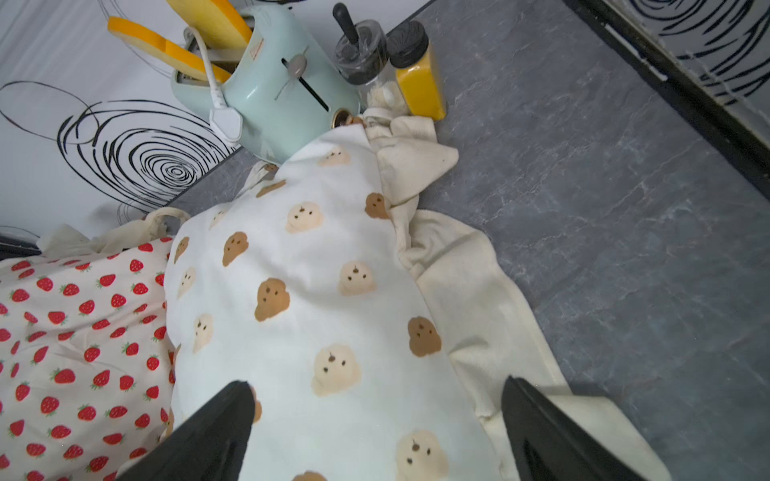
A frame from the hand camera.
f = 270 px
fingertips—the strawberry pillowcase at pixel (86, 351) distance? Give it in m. Approx. 0.450 meters
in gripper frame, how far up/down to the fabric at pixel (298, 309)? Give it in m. Down 0.071 meters
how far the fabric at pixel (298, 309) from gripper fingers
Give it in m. Approx. 0.162 meters
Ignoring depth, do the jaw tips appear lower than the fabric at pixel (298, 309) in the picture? Yes
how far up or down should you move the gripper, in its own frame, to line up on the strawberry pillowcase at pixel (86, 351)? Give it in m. Down 0.182 meters
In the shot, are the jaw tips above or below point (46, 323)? Below
